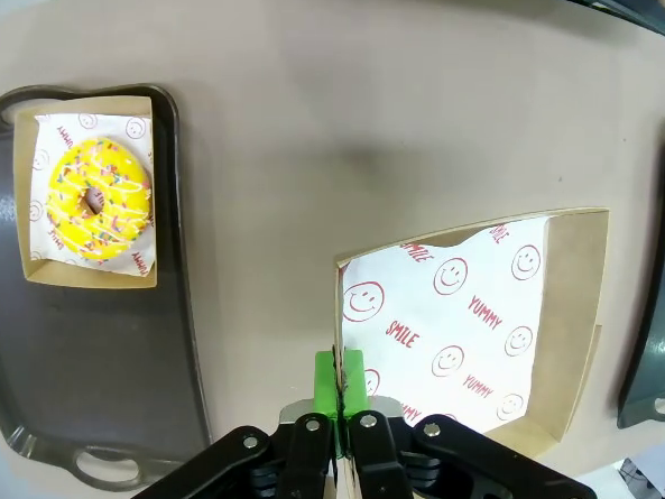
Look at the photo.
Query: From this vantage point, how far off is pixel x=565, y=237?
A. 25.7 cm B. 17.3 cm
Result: B. 17.3 cm
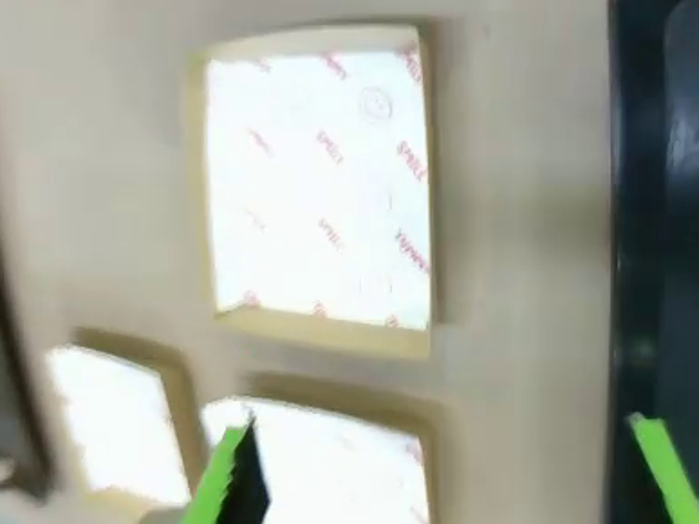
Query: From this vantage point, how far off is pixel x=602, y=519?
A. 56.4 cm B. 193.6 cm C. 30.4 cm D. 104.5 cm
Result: C. 30.4 cm
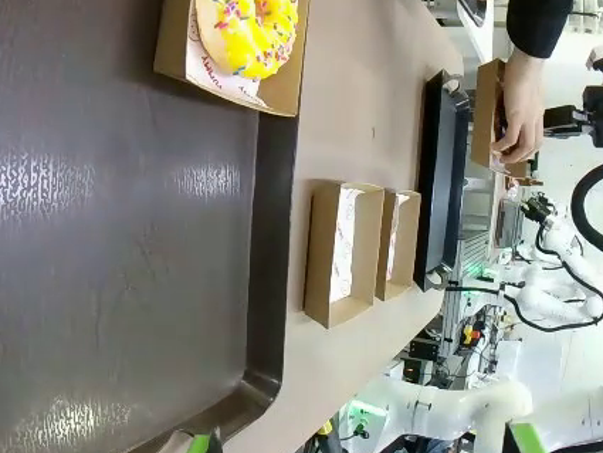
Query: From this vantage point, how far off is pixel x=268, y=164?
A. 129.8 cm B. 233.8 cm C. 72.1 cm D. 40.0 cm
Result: D. 40.0 cm
